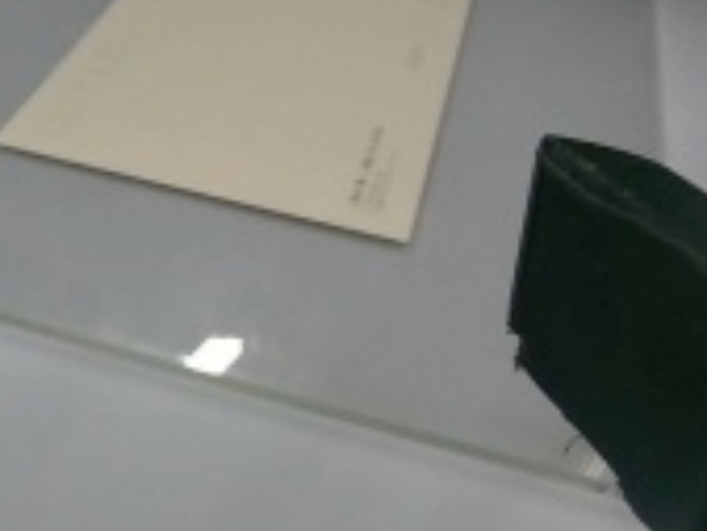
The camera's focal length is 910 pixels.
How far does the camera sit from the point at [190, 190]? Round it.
approx. 27 cm

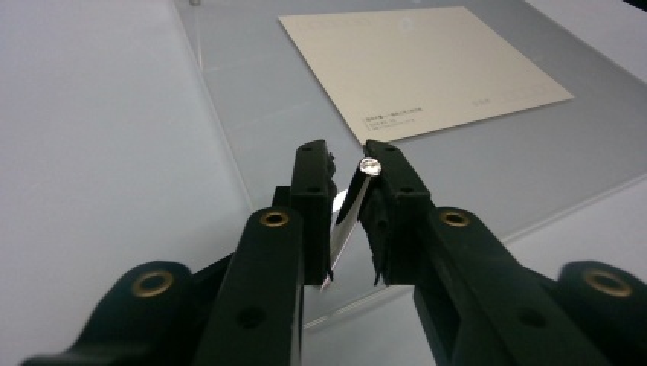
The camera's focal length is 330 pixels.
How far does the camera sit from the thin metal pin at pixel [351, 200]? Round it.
approx. 10 cm

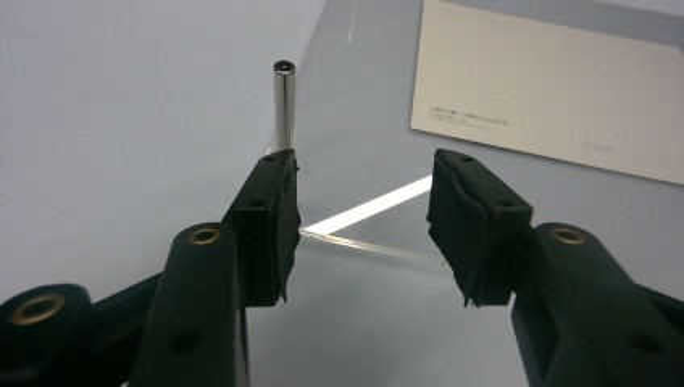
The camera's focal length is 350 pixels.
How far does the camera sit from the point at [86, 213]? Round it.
approx. 17 cm

